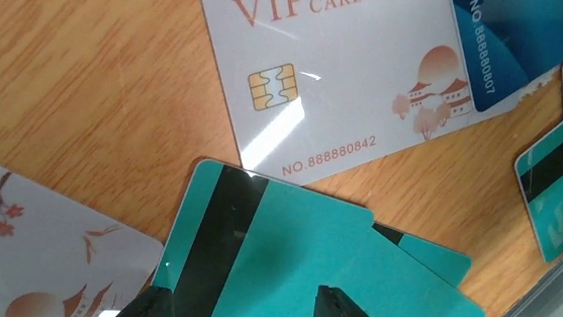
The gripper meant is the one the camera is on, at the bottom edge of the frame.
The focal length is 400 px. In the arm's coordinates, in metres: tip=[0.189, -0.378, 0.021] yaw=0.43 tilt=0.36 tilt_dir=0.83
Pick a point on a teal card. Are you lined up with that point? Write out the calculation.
Teal card: pixel (542, 166)
Where the gripper would land: (231, 284)
Gap right in the picture ≈ 0.103 m
Gap up in the picture ≈ 0.024 m
Picture right, in the arm's axes = (cos(yaw), sin(yaw)) = (cos(0.43), sin(0.43)) = (0.909, 0.417)
Picture up, in the arm's axes = (-sin(yaw), cos(yaw)) = (-0.417, 0.909)
Move = gap right × picture right + gap up × picture up = 0.103 × (0.909, 0.417) + 0.024 × (-0.417, 0.909) = (0.084, 0.065) m
New position = tip + move = (0.189, -0.378) + (0.084, 0.065) = (0.273, -0.313) m
Length of the move = √(0.084² + 0.065²) = 0.106 m
Lined up (within 0.02 m)? 0.106 ≥ 0.02, so no
